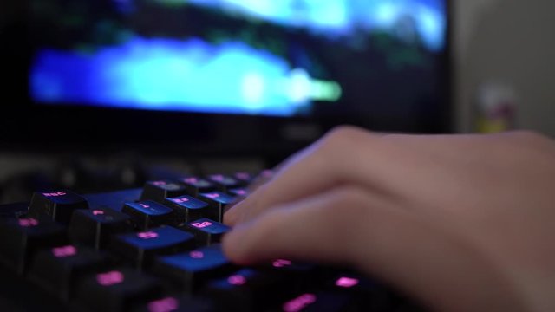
[request] Camera-to-keycap seen at x=151, y=244 range?
(A) 0.124 meters
(B) 0.330 meters
(C) 0.202 meters
[reply] C
[request] How much length does the keycap seen at x=151, y=244 have?
[reply] 0.025 meters
